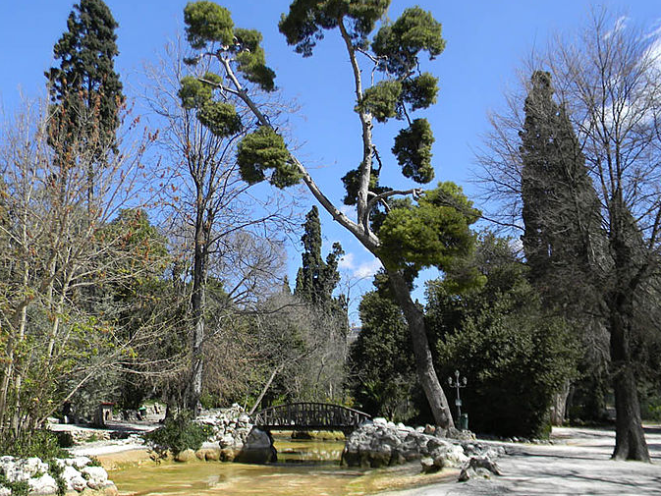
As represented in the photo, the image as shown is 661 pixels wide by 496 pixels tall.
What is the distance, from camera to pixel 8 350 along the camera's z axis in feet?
27.6

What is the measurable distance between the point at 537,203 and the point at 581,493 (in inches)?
280

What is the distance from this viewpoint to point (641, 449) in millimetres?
11871

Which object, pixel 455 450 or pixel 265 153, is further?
pixel 265 153

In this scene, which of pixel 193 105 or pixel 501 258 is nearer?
pixel 501 258

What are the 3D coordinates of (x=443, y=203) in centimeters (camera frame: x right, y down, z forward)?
(282, -110, 1495)

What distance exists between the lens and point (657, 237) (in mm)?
11993

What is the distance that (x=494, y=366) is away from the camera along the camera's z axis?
1922 centimetres

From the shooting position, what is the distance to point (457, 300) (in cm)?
2190

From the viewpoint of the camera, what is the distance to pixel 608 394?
38028 millimetres

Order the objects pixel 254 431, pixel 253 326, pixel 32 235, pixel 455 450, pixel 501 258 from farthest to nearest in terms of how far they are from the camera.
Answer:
pixel 253 326
pixel 254 431
pixel 501 258
pixel 455 450
pixel 32 235

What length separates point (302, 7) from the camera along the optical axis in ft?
56.6

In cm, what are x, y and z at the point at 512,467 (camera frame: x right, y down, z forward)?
(320, 388, 1048)

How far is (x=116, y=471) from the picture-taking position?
491 inches

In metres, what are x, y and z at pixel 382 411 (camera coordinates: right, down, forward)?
(2.16, 6.83, 24.53)

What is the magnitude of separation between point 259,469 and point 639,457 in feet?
27.2

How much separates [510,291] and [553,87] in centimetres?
959

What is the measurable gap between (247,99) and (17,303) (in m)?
10.9

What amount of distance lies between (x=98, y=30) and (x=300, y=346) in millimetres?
15566

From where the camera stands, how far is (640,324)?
12.6 m

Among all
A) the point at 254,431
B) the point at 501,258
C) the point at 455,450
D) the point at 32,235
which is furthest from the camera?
the point at 254,431

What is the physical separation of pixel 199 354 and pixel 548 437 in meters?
11.3

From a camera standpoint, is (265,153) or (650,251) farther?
(265,153)
